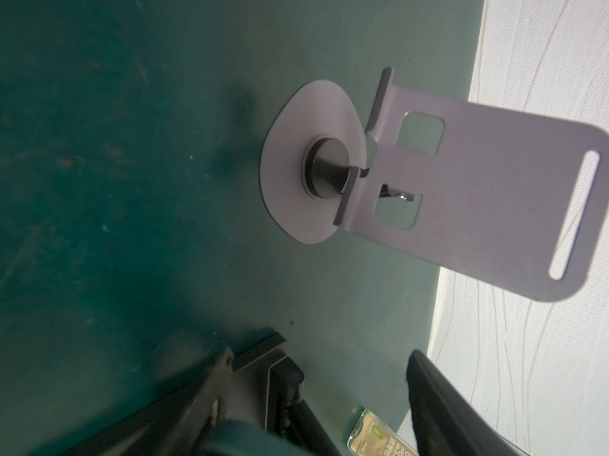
(1) I need the actual distance from the spot at column 124, row 362 to the spot at column 491, row 277, not the on-screen one.
Solution: It's about 14 centimetres.
(2) Is the spot at column 490, row 392 nearer the camera than the spot at column 62, row 309 is? Return a boolean.
Solution: False
(3) How much farther into the scene does the spot at column 268, row 362 lie than the spot at column 491, row 277?
Solution: My estimate is 6 centimetres.
(4) Answer this for the image: the spot at column 484, row 266 closer to the camera than the spot at column 351, row 284? Return a boolean.
Solution: True
(5) Camera distance of the spot at column 124, row 362?
Solution: Depth: 10 centimetres.
(6) The spot at column 62, row 309 from the spot at column 268, row 362, distance?
Solution: roughly 10 centimetres
(7) Please determine how far apart the spot at column 351, row 284 and the spot at column 490, row 392 are.
Solution: That's roughly 44 centimetres.
